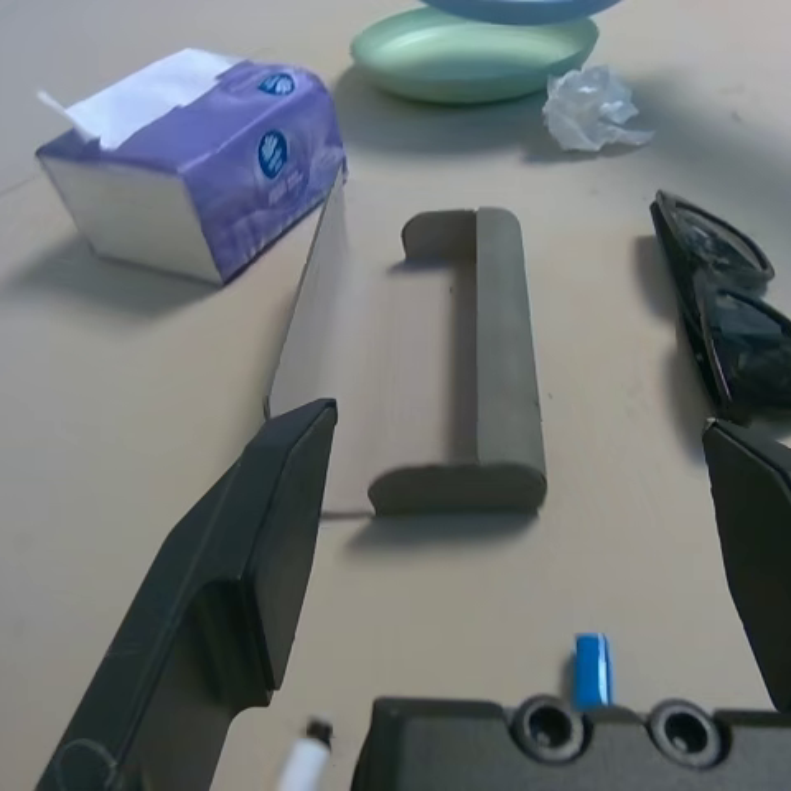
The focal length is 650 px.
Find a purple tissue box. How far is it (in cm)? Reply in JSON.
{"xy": [210, 182], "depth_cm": 30.1}
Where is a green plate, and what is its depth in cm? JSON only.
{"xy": [425, 53], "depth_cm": 53.1}
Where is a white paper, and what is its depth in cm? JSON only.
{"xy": [173, 81], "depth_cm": 34.9}
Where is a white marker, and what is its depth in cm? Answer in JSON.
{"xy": [320, 737], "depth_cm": 17.3}
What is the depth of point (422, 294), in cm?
31.4
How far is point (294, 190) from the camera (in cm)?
35.5
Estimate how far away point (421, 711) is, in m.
0.061
